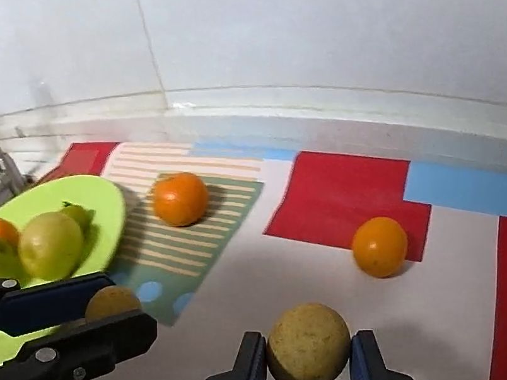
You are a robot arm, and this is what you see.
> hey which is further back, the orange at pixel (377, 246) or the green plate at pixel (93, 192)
green plate
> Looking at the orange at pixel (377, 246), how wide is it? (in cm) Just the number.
3.0
